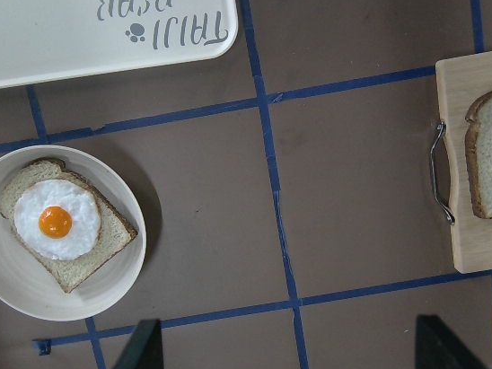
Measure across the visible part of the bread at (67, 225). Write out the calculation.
True size ~ 13.4 cm
Opposite edges: (19, 172), (102, 263)
Apparent size = sqrt((102 - 19)**2 + (263 - 172)**2) = 123 px
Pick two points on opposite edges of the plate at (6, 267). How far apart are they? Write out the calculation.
True size ~ 20.0 cm
Opposite edges: (56, 145), (56, 320)
Apparent size = 320 - 145 = 175 px
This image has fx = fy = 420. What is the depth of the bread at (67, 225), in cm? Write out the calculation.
Distance = focal length * true size / apparent size = 420 * 13.4 / 123 = 45.8 cm
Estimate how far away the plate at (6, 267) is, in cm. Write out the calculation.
Distance = focal length * true size / apparent size = 420 * 20.0 / 175 = 48.0 cm
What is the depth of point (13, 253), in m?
0.476
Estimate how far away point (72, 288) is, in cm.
46.9
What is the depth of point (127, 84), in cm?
44.9
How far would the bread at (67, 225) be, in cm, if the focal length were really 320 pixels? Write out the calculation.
Distance = focal length * true size / apparent size = 320 * 13.4 / 123 = 34.9 cm
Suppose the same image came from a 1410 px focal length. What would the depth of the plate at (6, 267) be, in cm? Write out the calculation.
Distance = focal length * true size / apparent size = 1410 * 20.0 / 175 = 161.1 cm
